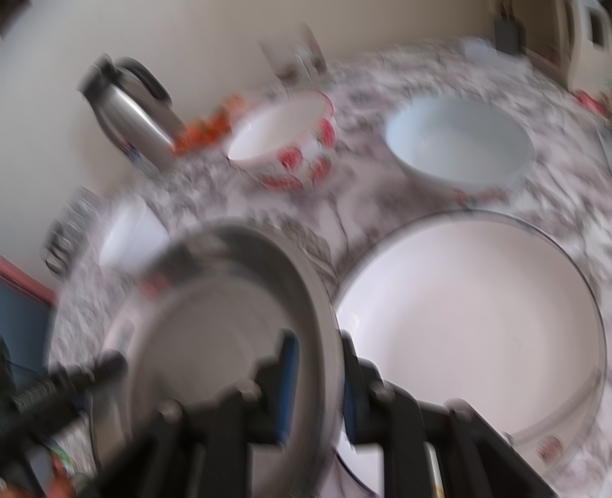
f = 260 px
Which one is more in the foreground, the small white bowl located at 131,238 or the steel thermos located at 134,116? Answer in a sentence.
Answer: That's the small white bowl.
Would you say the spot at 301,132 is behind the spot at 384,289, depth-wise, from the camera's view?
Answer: yep
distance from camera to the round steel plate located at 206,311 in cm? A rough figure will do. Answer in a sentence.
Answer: The round steel plate located at 206,311 sits about 17 cm away.
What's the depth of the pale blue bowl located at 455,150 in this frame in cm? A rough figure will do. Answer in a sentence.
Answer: The camera is 18 cm from the pale blue bowl located at 455,150.
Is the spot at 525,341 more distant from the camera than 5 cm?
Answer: yep
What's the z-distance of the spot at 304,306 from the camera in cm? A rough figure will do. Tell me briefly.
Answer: Approximately 13 cm.
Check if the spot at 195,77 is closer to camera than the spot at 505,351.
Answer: nope
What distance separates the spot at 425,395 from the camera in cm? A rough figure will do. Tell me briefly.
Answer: 13 cm or so.
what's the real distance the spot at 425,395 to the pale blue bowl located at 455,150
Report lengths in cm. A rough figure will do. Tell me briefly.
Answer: 19 cm
